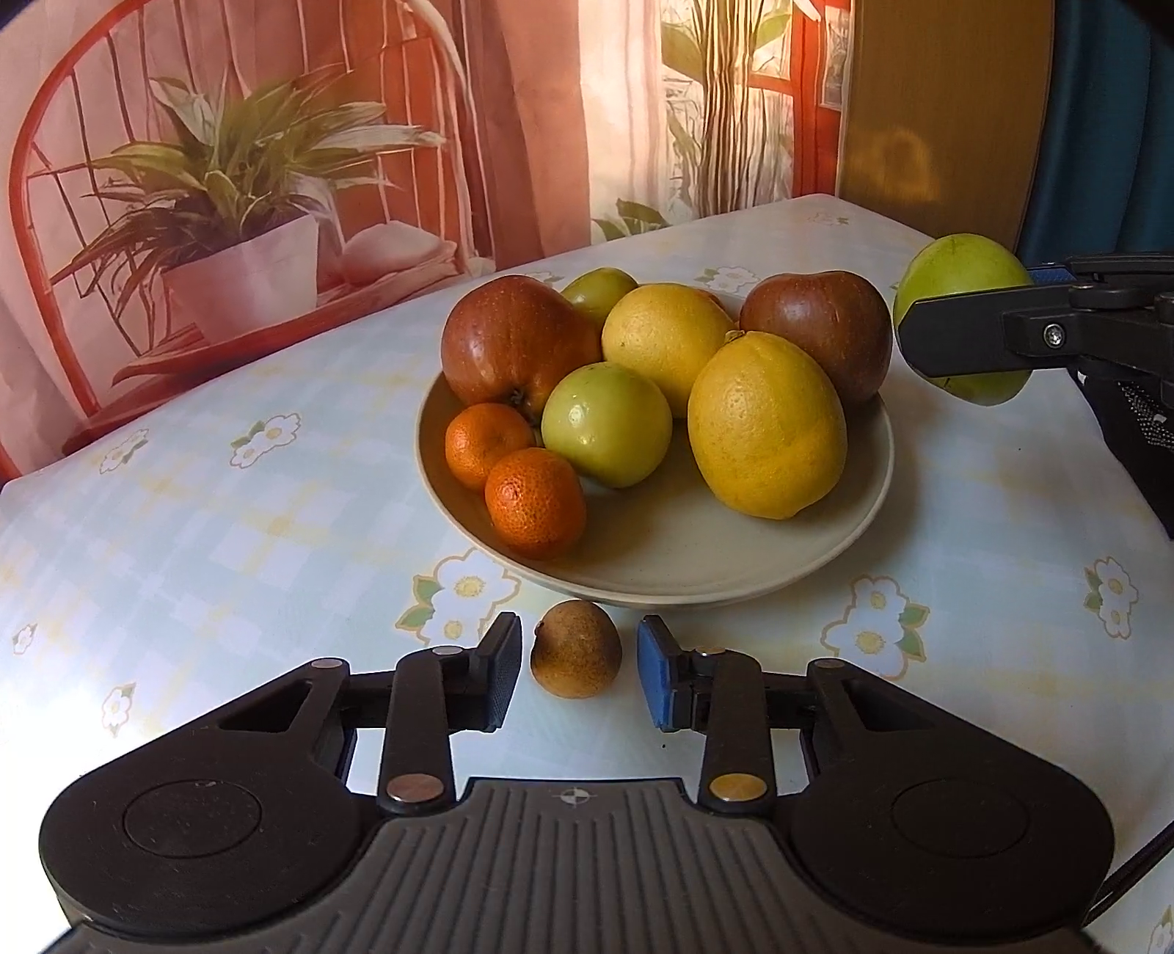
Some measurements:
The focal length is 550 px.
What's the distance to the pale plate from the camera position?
0.187 metres
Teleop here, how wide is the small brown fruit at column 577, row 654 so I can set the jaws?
0.025 metres
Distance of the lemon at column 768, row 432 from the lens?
0.159 metres
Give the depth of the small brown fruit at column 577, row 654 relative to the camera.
0.141 metres
